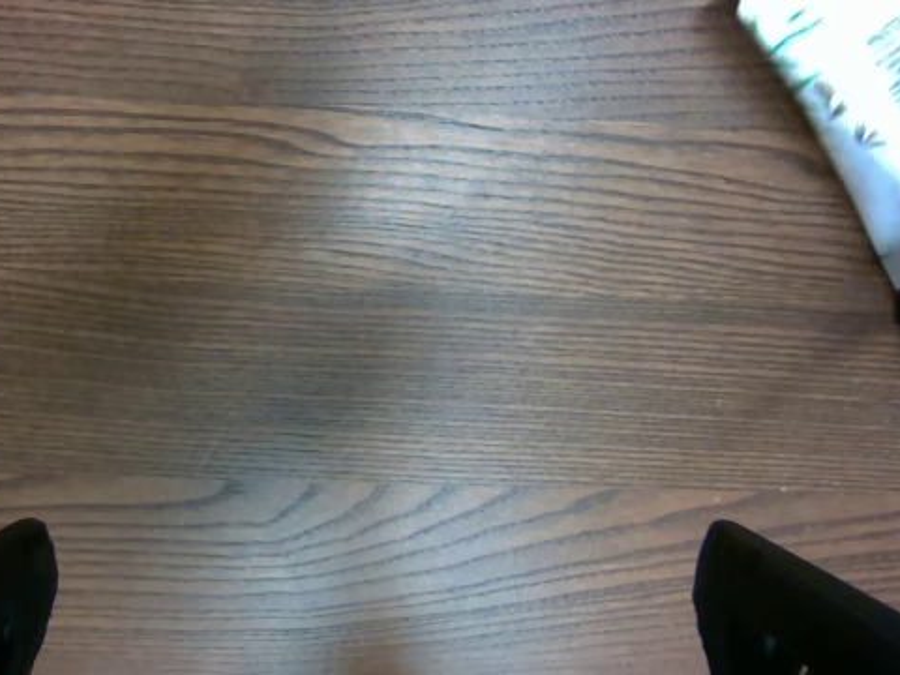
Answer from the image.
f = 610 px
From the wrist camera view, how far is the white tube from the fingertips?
Approx. 272mm
